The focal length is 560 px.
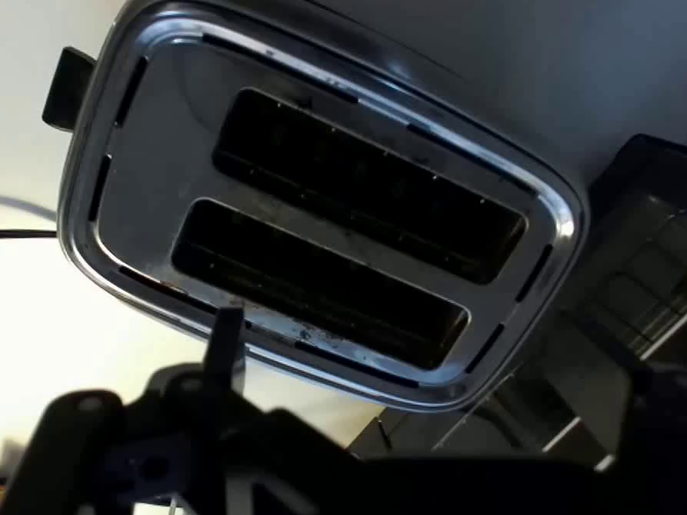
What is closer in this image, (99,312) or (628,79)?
(628,79)

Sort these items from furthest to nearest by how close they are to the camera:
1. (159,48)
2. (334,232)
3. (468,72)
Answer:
(468,72) > (334,232) > (159,48)

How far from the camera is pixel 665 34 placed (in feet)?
1.34

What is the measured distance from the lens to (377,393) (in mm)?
277

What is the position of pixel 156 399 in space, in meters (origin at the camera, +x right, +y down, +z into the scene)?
(-0.038, 0.029, 0.112)

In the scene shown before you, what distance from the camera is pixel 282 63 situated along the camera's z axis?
8.71 inches

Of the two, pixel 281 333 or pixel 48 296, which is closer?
pixel 281 333

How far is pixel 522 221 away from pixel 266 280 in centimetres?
11.9

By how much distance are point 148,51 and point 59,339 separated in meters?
0.33

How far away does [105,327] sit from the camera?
457 millimetres

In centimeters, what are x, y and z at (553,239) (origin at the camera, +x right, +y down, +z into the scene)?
(9.3, -0.8, 26.3)

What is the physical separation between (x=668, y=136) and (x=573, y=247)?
0.23 metres

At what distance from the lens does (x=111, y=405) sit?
4.05 inches

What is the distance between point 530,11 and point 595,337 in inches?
12.50

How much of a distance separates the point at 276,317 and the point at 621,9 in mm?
321

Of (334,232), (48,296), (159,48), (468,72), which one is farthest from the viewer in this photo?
(48,296)

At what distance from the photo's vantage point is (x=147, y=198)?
0.773 feet

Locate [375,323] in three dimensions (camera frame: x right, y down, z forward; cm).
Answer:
(1.5, 3.3, 27.8)

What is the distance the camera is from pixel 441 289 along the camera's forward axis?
0.27 metres

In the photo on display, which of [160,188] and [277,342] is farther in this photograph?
[277,342]

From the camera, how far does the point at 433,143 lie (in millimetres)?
242

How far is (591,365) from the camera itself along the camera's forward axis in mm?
143
